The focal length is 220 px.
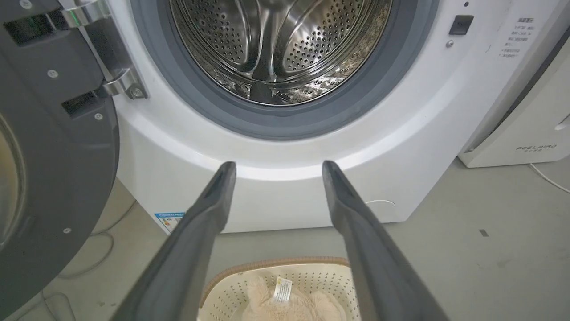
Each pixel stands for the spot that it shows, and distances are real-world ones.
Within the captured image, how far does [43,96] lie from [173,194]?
26.1 cm

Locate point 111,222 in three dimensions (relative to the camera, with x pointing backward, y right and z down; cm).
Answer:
(-61.6, -48.4, 19.3)

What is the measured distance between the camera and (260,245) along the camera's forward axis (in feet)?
1.824

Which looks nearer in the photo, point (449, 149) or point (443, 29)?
point (443, 29)

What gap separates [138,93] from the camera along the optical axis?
0.290 metres

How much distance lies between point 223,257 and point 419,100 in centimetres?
52.8

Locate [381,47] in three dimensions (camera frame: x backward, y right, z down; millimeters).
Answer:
(-320, 147, -158)

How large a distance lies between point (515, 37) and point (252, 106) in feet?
1.234

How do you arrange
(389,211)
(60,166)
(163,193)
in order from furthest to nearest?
(389,211) > (163,193) > (60,166)

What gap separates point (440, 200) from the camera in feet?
2.106

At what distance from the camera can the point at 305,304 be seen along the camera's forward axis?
35.2 centimetres

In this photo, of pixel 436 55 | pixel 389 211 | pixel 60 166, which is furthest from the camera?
pixel 389 211

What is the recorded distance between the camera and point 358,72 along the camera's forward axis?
1.175ft

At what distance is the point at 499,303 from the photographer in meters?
0.448

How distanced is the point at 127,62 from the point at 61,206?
0.621 feet

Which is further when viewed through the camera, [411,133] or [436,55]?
[411,133]

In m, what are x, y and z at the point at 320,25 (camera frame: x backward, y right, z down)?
(-0.591, 0.107, -0.351)

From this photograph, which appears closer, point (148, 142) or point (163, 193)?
point (148, 142)

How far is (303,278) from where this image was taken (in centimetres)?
40.2

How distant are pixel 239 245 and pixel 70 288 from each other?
407 mm

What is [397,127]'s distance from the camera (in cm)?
35.8

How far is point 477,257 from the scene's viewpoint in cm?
52.2

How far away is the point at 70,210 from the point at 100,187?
1.60 inches
